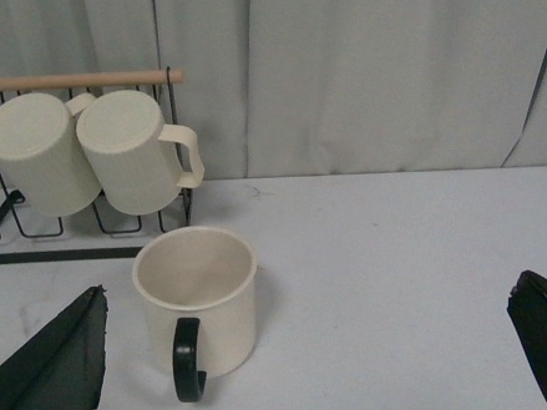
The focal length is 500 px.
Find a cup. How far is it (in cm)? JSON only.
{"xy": [193, 272], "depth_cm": 43.9}
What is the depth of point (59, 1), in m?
0.498
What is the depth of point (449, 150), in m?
0.632
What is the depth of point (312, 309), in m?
0.450
